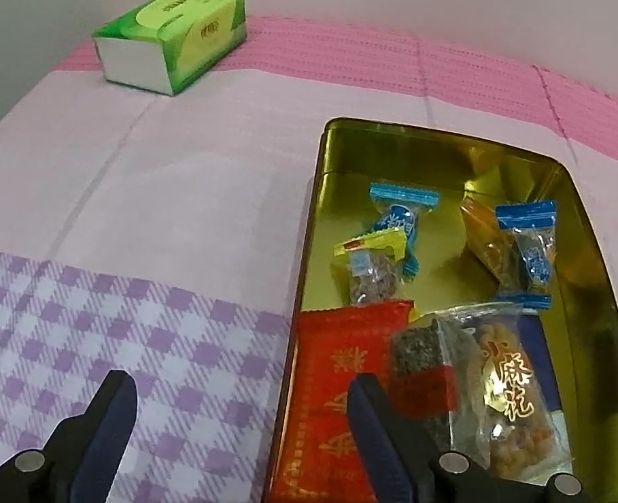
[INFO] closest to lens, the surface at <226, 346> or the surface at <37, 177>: The surface at <226, 346>.
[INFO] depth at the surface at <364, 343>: 19.0 cm.
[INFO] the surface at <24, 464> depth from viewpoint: 6.1 cm.
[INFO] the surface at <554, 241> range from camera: 21.4 cm.
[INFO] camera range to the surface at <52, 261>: 23.8 cm.
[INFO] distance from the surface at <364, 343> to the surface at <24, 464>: 15.2 cm.
